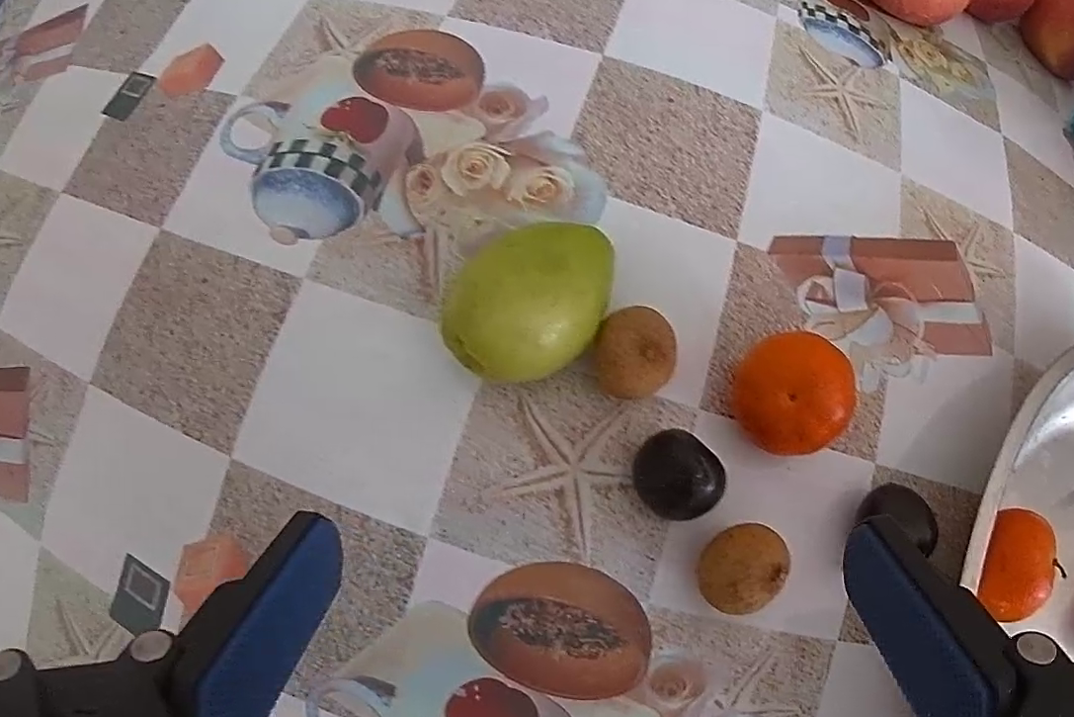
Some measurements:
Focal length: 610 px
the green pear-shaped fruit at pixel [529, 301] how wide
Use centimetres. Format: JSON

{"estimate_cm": 4.5}

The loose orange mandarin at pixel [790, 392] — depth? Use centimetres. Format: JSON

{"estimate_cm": 16.2}

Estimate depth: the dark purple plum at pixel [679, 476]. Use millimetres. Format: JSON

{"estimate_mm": 159}

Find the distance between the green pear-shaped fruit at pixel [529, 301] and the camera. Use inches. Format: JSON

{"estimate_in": 6.0}

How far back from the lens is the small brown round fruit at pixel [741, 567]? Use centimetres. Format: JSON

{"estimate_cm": 15.1}

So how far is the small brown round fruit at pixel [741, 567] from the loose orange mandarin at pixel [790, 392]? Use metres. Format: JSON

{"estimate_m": 0.050}

